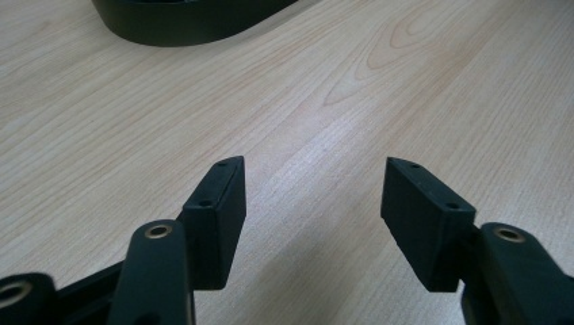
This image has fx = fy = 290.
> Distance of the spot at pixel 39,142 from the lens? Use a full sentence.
As far as I can tell, the spot at pixel 39,142 is 0.161 m from the camera.
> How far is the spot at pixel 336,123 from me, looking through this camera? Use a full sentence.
From where the picture was taken, the spot at pixel 336,123 is about 0.167 m away.
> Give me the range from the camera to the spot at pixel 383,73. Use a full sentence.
The distance from the camera to the spot at pixel 383,73 is 0.190 m.
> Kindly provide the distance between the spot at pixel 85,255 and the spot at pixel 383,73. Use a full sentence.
The spot at pixel 85,255 and the spot at pixel 383,73 are 0.190 m apart.
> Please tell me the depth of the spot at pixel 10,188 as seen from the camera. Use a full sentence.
The depth of the spot at pixel 10,188 is 0.145 m.
